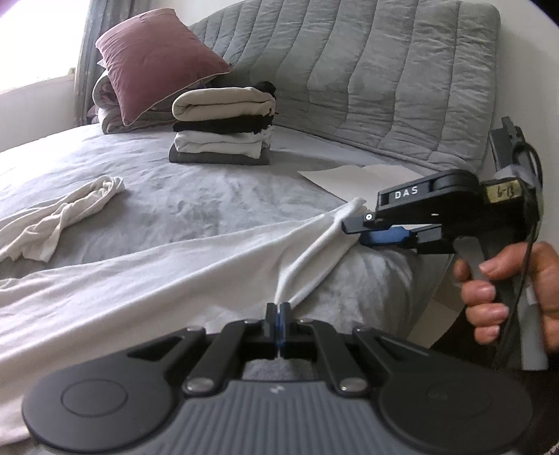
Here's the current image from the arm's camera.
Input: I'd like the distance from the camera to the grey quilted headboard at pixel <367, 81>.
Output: 22.6 in
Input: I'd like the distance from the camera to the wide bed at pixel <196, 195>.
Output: 12.4 in
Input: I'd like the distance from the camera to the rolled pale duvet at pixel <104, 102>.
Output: 29.0 in
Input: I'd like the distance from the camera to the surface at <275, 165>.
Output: 18.7 in
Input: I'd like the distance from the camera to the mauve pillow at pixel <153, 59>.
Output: 25.1 in
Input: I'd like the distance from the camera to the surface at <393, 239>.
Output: 9.6 in
